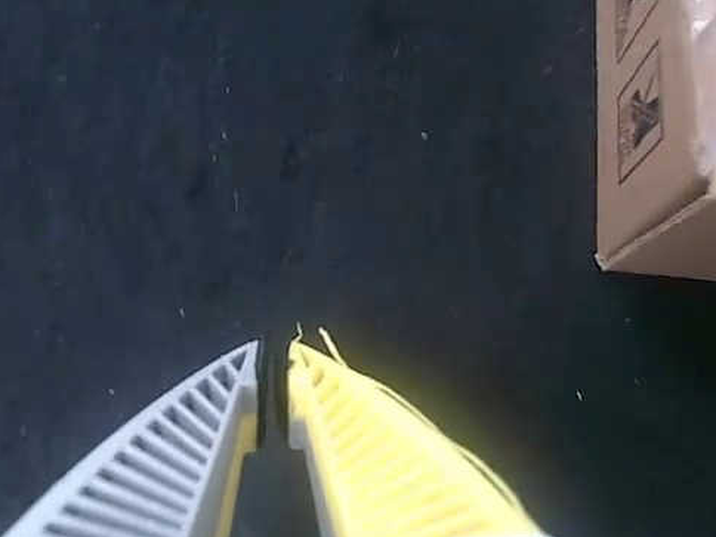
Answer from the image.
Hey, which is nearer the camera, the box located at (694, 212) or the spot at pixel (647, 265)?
box located at (694, 212)
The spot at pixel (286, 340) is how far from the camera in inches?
6.5
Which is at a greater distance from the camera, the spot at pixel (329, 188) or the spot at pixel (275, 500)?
spot at pixel (329, 188)
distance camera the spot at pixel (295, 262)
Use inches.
6.7
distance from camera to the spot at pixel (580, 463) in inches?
6.2
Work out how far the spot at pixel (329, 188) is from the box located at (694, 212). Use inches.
3.4
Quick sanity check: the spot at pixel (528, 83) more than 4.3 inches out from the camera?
yep
